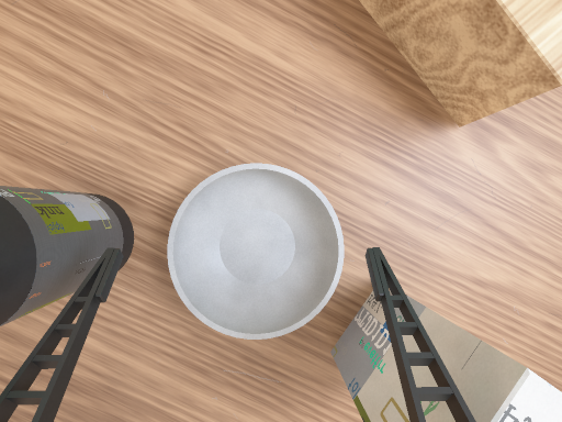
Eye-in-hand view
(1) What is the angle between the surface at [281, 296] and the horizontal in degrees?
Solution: 33 degrees
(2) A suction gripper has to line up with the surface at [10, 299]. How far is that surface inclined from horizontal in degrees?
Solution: 90 degrees
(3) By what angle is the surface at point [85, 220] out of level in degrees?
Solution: 90 degrees
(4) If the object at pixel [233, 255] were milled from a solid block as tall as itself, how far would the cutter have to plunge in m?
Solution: 0.022 metres
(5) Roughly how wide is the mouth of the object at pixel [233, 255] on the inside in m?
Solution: 0.082 metres
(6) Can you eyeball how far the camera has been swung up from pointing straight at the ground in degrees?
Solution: 3 degrees
